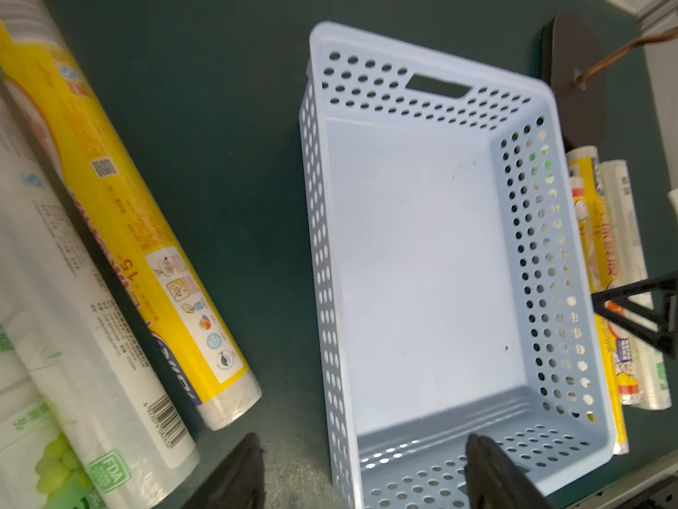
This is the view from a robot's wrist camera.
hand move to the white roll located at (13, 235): left: 18.8 cm, up: 3.2 cm, forward: 9.6 cm
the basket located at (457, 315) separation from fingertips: 25.4 cm
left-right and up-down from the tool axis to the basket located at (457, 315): right: 9.1 cm, down: 9.5 cm
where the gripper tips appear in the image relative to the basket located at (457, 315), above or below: below
